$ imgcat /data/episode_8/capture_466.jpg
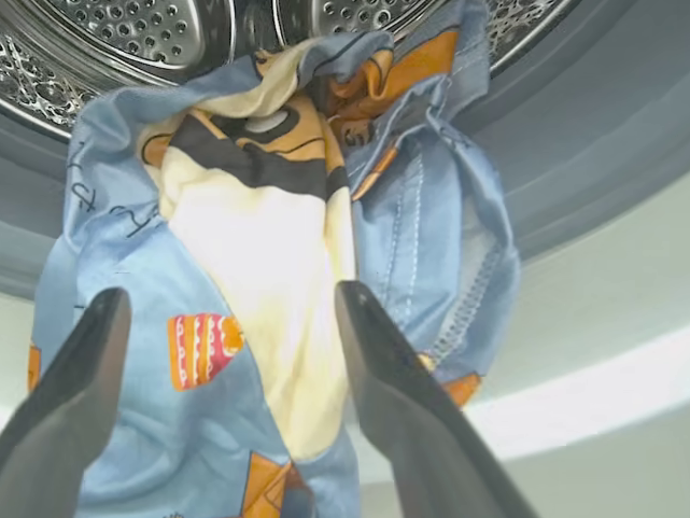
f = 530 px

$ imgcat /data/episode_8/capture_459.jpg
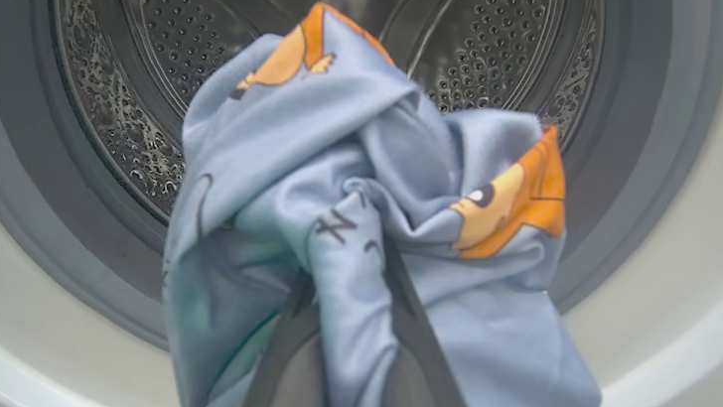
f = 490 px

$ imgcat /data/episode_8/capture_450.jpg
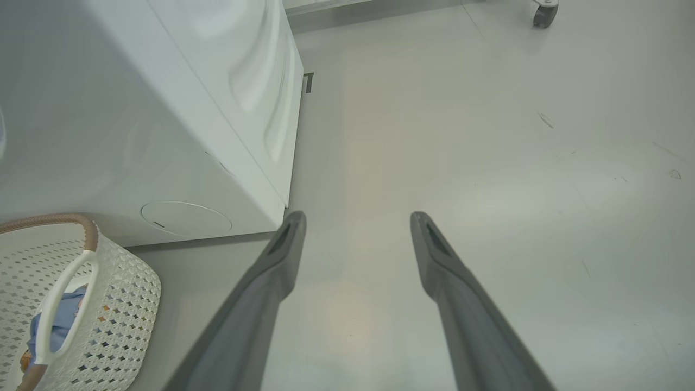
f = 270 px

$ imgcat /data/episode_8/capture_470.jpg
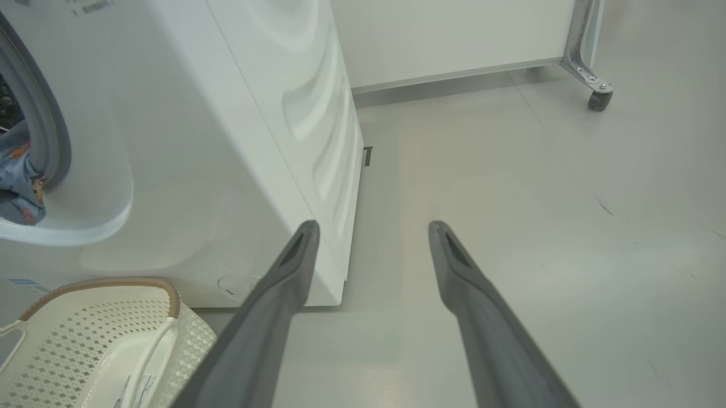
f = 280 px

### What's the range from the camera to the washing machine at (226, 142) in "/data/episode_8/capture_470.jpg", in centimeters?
21.8 cm

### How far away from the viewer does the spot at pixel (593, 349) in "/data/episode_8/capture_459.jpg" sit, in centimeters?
28.2 cm

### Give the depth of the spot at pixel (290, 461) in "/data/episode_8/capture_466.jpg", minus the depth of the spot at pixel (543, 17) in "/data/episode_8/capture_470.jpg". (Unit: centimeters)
-58.0 cm

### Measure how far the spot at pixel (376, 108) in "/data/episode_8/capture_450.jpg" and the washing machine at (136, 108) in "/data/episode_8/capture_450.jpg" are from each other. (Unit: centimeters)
48.0 cm

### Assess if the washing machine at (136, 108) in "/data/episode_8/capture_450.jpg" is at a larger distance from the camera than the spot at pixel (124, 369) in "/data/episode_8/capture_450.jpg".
no

